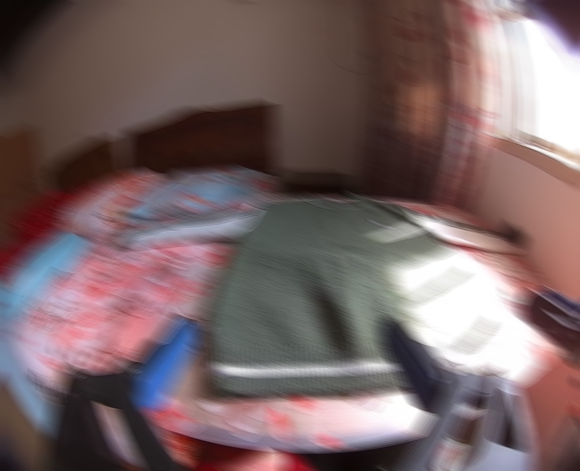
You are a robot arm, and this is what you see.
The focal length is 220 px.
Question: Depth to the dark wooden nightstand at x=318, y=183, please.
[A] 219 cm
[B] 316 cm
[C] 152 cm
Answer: C

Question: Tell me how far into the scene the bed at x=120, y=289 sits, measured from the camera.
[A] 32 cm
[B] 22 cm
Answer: A

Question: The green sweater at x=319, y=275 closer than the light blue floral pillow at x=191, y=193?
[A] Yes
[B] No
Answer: A

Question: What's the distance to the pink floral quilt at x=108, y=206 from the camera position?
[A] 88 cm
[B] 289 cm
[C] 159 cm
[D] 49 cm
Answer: A

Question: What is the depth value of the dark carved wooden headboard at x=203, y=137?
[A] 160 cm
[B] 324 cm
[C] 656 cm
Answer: A

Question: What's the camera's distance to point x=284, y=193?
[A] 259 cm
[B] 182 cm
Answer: B

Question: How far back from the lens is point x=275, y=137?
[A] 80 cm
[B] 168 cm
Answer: B

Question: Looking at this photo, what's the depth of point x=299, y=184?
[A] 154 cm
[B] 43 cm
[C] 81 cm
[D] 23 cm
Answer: A

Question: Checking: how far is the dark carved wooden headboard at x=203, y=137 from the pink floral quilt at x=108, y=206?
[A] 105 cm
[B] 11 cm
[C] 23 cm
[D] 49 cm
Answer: A

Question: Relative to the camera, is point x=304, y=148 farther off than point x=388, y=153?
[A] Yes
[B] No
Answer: A

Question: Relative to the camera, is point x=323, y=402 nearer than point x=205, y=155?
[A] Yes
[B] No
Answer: A

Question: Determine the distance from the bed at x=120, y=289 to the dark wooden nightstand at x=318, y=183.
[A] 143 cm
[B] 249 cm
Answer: A

